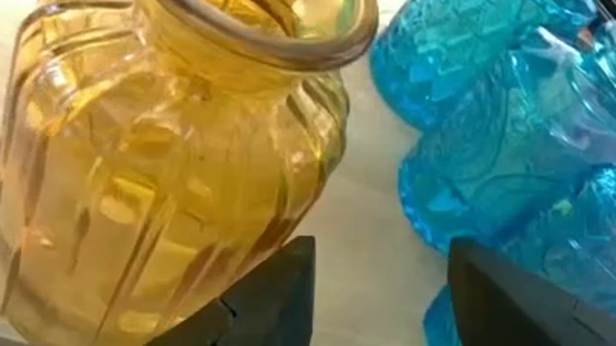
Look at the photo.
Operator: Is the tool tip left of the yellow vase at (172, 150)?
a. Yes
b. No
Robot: b.
